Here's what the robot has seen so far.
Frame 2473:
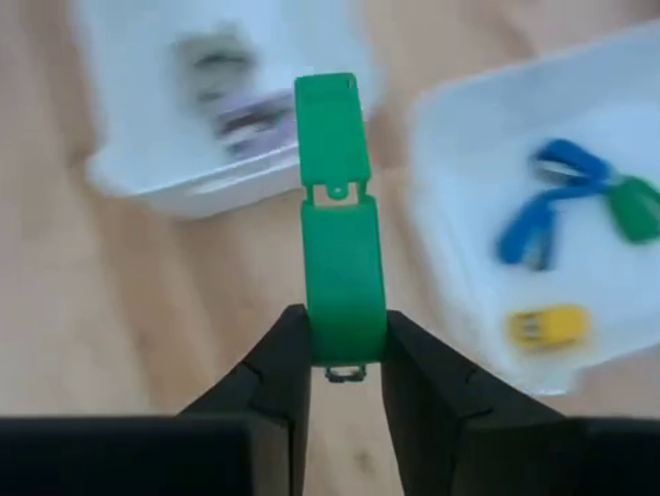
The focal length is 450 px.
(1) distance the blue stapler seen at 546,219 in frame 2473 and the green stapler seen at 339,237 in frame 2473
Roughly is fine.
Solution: 200 millimetres.
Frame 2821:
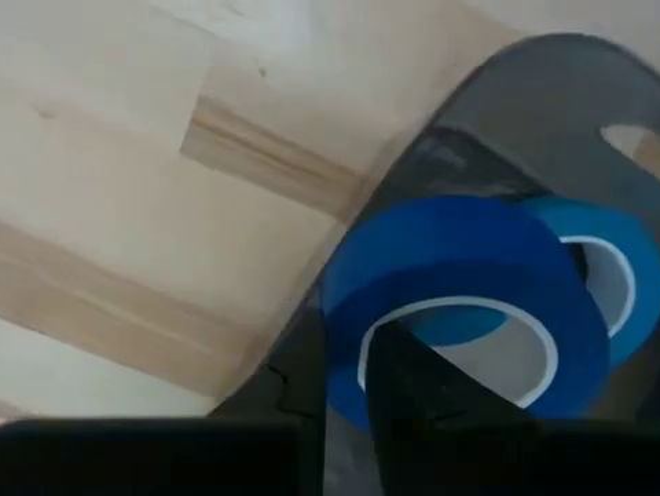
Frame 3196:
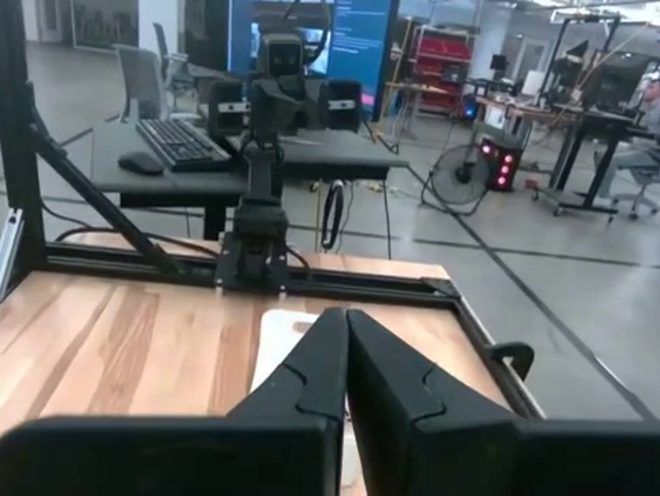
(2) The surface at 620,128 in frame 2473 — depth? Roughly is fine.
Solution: 286 millimetres.
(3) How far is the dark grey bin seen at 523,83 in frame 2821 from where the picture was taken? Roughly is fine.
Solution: 168 millimetres.
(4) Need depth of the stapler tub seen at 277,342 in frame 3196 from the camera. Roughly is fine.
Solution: 577 millimetres.
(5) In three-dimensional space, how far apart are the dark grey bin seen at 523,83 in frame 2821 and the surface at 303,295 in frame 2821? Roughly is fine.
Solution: 114 millimetres.
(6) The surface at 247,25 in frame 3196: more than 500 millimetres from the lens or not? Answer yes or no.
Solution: Yes.
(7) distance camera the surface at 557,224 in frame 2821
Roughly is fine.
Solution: 151 millimetres.
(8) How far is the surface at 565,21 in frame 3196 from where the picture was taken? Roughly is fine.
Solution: 4718 millimetres.
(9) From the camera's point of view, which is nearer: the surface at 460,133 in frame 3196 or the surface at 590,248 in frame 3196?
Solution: The surface at 590,248 in frame 3196.
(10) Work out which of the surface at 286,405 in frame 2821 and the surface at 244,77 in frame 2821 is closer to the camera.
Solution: The surface at 286,405 in frame 2821.
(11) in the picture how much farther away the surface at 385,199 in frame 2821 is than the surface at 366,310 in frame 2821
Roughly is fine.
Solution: 78 millimetres.
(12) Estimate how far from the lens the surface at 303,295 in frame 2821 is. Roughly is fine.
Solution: 183 millimetres.
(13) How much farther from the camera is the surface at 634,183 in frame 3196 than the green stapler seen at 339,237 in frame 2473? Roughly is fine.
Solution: 5021 millimetres.
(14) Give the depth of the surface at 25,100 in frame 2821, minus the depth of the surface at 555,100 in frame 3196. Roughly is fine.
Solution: -4518 millimetres.
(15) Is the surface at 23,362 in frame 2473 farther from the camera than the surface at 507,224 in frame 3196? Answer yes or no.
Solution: No.
